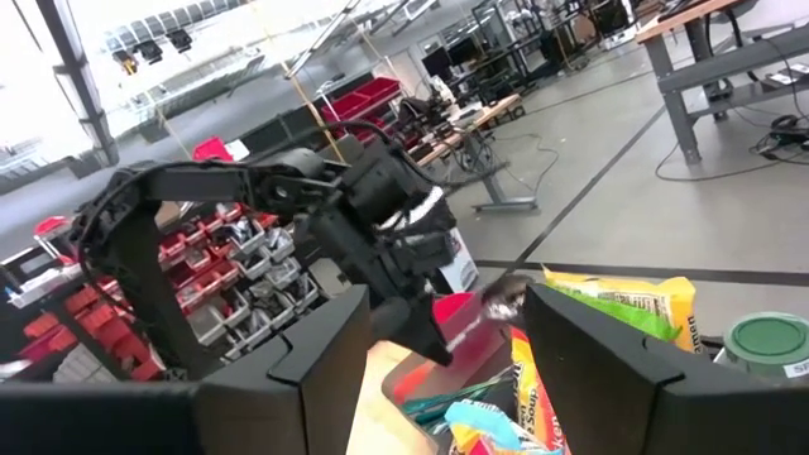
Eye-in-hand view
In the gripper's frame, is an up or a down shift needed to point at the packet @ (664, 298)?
down
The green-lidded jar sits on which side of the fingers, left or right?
right
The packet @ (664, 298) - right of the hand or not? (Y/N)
Y
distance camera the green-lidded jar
243 millimetres
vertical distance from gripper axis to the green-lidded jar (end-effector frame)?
down: 89 millimetres
